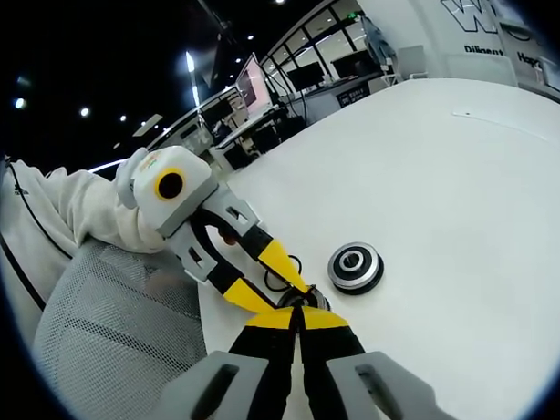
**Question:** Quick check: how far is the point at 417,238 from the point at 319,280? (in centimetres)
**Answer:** 9.6 centimetres

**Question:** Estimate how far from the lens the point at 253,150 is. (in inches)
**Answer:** 155.6 inches

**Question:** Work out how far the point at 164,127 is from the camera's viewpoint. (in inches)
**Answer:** 175.4 inches

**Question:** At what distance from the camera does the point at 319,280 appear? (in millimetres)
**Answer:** 161 millimetres

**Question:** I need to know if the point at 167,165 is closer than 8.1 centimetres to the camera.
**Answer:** nope

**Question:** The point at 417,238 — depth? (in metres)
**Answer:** 0.135 metres

